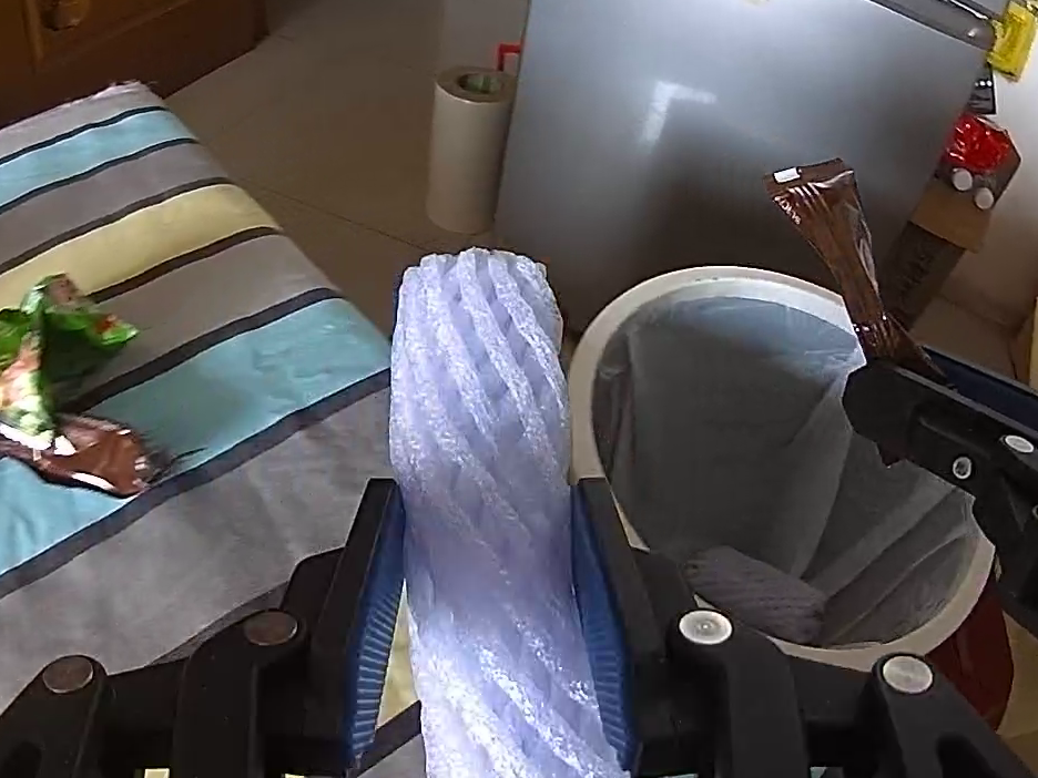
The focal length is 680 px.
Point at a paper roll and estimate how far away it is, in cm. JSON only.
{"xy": [467, 145], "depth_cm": 101.1}
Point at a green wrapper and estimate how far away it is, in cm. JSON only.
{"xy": [46, 350], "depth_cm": 18.9}
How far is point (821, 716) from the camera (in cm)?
6.4
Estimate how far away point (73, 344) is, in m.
0.202
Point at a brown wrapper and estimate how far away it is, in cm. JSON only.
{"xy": [90, 450], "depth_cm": 18.9}
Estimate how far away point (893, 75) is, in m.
0.555
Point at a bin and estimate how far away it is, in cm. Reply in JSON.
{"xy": [589, 367], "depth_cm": 31.6}
